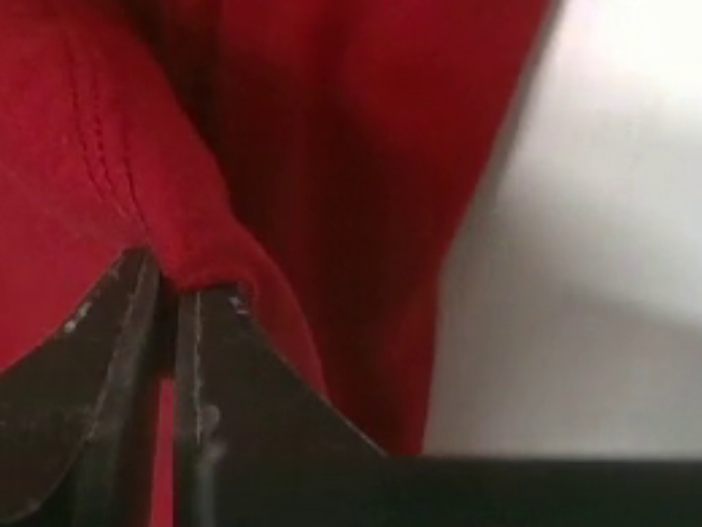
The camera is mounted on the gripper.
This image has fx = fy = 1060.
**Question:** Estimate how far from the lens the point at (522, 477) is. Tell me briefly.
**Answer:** The point at (522, 477) is at a depth of 3.6 centimeters.

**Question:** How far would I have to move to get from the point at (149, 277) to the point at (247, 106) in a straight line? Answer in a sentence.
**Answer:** The vector from the point at (149, 277) to the point at (247, 106) has a length of 9.3 centimeters.

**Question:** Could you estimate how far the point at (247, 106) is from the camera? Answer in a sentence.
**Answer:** The estimated depth of the point at (247, 106) from the camera is 22.2 centimeters.

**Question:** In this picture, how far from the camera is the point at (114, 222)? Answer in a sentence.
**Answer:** The picture puts the point at (114, 222) at a depth of 17.4 centimeters.

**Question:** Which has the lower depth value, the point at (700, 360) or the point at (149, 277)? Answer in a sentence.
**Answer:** Of the point at (700, 360) and the point at (149, 277), the camera is closer to the point at (149, 277).

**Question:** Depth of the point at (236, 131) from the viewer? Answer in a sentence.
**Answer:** The picture puts the point at (236, 131) at a depth of 22.5 centimeters.

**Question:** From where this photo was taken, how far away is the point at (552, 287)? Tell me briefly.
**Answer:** The point at (552, 287) sits 19.6 centimeters from the camera.

